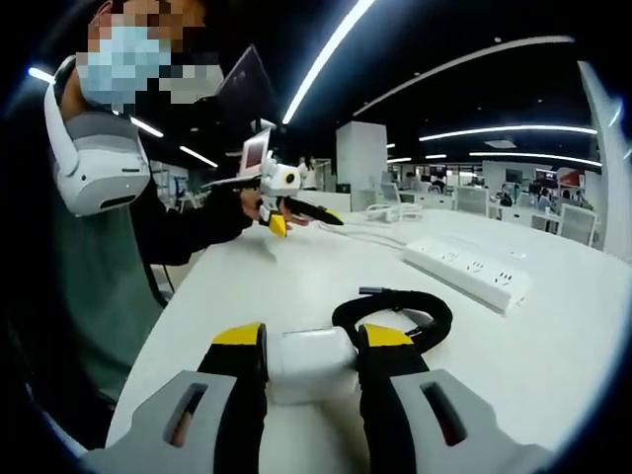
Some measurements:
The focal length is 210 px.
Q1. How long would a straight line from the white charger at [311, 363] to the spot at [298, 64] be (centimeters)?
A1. 373.3 centimetres

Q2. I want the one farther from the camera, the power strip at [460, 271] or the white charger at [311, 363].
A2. The power strip

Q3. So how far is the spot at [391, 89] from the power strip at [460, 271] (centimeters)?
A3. 410.7 centimetres

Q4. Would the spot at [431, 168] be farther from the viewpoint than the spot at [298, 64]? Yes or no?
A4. Yes

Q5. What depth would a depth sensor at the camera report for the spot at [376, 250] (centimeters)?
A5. 41.4 centimetres

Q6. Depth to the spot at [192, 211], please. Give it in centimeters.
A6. 44.2 centimetres

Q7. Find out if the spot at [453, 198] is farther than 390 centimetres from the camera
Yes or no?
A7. No

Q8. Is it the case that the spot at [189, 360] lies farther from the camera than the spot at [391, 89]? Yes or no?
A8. No

